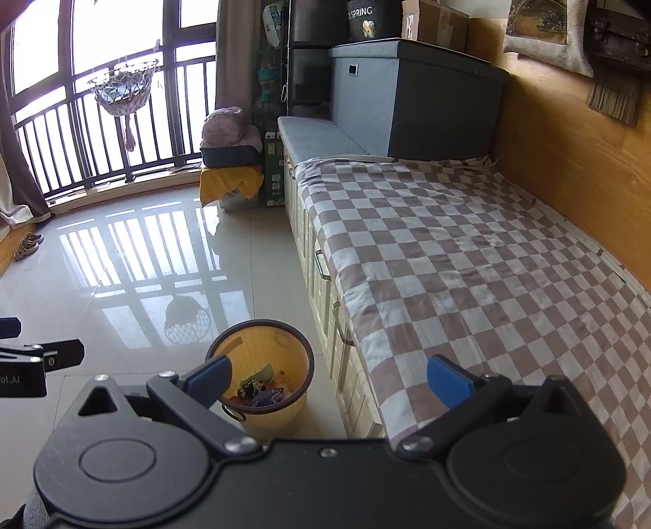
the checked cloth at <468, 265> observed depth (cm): 44.8
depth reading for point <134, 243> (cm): 137.9
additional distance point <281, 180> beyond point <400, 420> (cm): 128.9
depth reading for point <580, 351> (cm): 31.8
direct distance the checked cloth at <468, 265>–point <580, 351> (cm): 22.8
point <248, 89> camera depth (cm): 150.0
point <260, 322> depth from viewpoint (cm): 70.8
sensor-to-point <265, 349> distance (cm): 76.4
